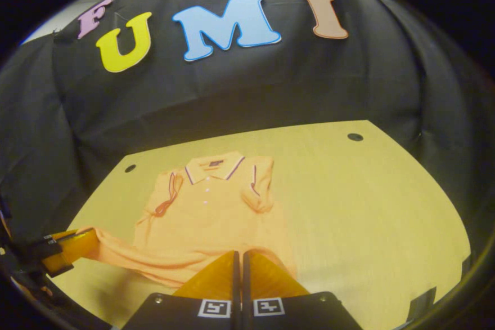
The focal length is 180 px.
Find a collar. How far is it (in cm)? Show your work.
Position in the image: (227, 161)
Edges: (187, 173), (239, 164)
Size in pixels = sqrt((239 - 187)^2 + (173 - 164)^2) = 53 px
True size: about 14.2 cm
Distance from the camera = focal length * true size / size in pixels = 180 * 14.2 / 53 = 48.2 cm
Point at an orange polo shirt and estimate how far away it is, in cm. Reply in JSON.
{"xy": [212, 210], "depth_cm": 34.7}
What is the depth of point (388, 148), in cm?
39.0
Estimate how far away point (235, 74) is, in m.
0.517
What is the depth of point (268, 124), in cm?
62.5
